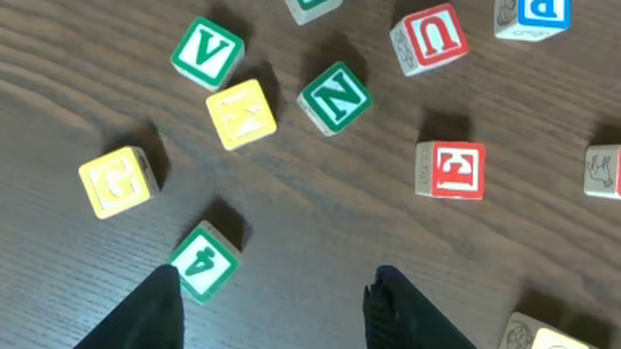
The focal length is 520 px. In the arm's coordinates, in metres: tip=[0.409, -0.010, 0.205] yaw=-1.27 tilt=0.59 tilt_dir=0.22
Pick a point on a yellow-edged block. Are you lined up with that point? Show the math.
Yellow-edged block: pixel (240, 110)
Where the gripper would land: (248, 215)
Offset right in the image ≈ -0.005 m
Offset up in the image ≈ 0.058 m
Image right, in the arm's axes = (cos(yaw), sin(yaw)) = (cos(-1.27), sin(-1.27)) = (0.296, -0.955)
Image up, in the arm's axes = (-sin(yaw), cos(yaw)) = (0.955, 0.296)
Move = offset right · image right + offset up · image up = -0.005 · (0.296, -0.955) + 0.058 · (0.955, 0.296) = (0.054, 0.022) m
Goal = tip + move = (0.409, -0.010) + (0.054, 0.022) = (0.463, 0.012) m
Distance to move = √(0.054² + 0.022²) = 0.058 m
Lined up (within 0.02 m)? 0.058 ≥ 0.02, so no
